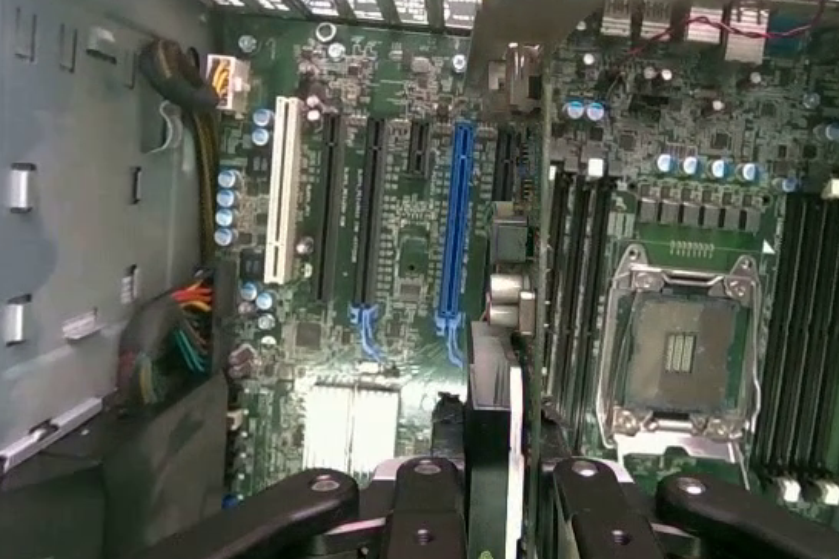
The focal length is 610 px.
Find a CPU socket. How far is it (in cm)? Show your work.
Position in the image: (676, 367)
Edges: (672, 447), (683, 269)
Span in the image = √((683 − 672)² + (447 − 269)²) = 178 px
Actual span ≈ 8.7 cm
Distance from the camera = focal length × actual span / span in the image = 610 × 8.7 / 178 = 29.8 cm
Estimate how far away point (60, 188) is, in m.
0.187
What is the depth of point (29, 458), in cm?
17.7
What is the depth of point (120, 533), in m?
0.192
